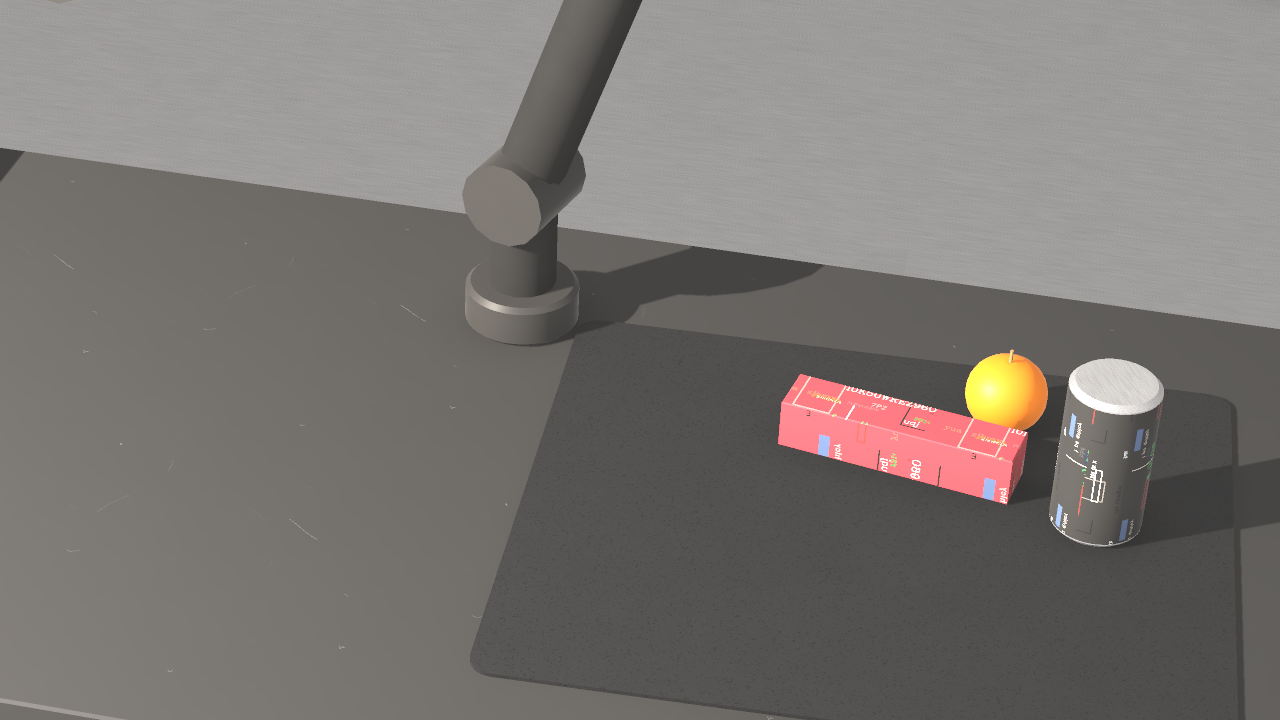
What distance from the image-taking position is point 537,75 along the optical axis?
6.856 ft

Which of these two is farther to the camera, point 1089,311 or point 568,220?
point 568,220

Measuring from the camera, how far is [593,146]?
13.435 ft

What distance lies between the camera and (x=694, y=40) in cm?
438.3

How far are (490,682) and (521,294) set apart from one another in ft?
1.373

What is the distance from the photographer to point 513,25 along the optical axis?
4400 millimetres

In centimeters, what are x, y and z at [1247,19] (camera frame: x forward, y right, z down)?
(451.9, 96.7, -54.2)

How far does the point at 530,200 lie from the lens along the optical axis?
6.978ft

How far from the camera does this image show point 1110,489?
6.500 feet

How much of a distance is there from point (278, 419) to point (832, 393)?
0.411m

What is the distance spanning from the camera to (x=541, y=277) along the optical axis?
219.2 cm

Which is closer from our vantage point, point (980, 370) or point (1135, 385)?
point (1135, 385)

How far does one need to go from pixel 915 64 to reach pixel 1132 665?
8.295 feet

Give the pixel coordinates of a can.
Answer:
[1106,452]

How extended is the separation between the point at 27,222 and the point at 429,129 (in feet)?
5.957

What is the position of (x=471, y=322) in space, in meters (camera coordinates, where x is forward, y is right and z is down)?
(2.214, -0.131, -0.029)

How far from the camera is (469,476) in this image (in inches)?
81.06

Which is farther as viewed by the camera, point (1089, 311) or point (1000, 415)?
point (1089, 311)
